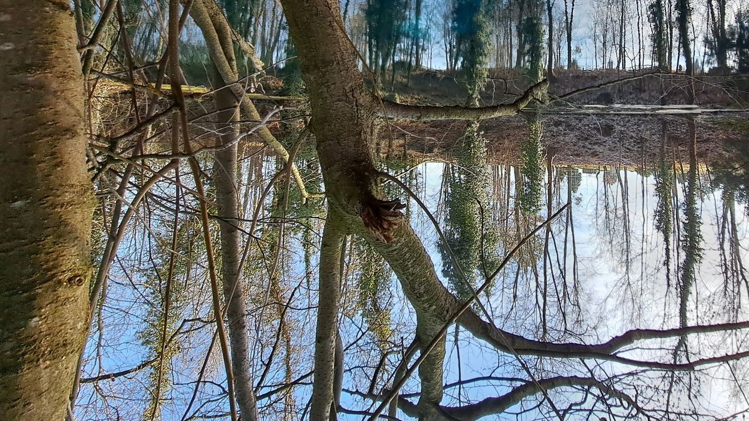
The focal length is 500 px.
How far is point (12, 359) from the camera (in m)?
0.754
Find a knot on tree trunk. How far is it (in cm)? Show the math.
Location: (381, 217)
Endpoints: (373, 198), (392, 239)
Apparent size = √((392 − 373)² + (239 − 198)²) = 45 px
Real size ≈ 12.0 cm
Depth = focal length × real size ÷ apparent size = 500 × 12.0 ÷ 45 = 133.3 cm
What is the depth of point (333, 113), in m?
1.536
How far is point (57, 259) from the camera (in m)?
0.805
